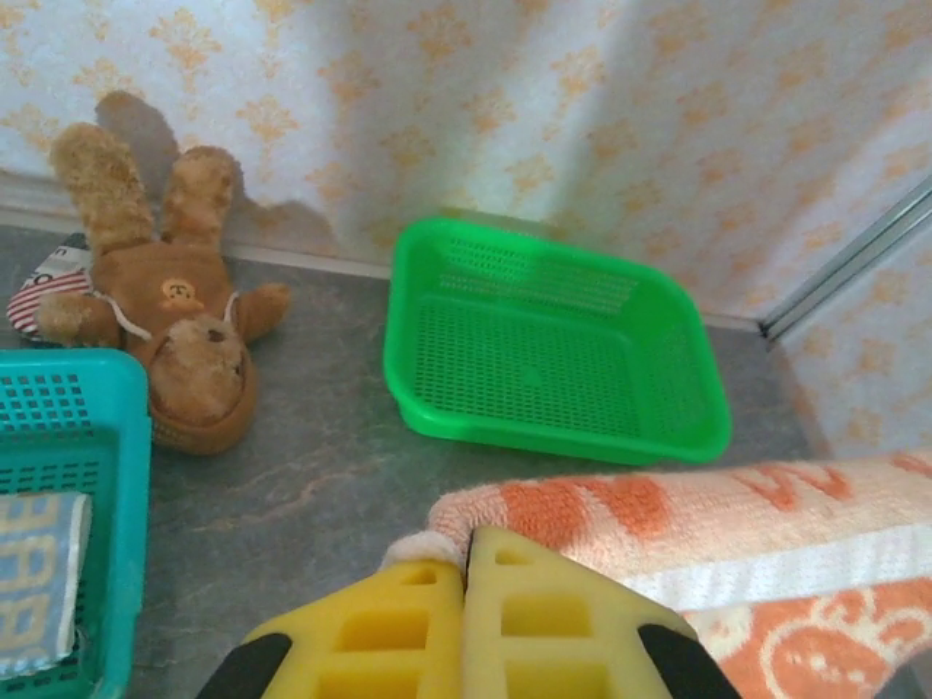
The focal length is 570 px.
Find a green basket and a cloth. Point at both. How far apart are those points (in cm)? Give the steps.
Green basket: at (529, 342), depth: about 71.1 cm
Cloth: at (44, 527), depth: about 41.4 cm
Difference in the image plane: about 41.4 cm
Depth difference = 71.1 - 41.4 = 29.7 cm
Total distance = sqrt(difference in the image plane^2 + depth difference^2) = sqrt(41.4^2 + 29.7^2) = 51.0 cm
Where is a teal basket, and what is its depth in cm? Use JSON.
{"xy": [76, 428], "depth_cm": 47.7}
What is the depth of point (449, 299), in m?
0.711
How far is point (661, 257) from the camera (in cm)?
77.8
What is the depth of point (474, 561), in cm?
7.6
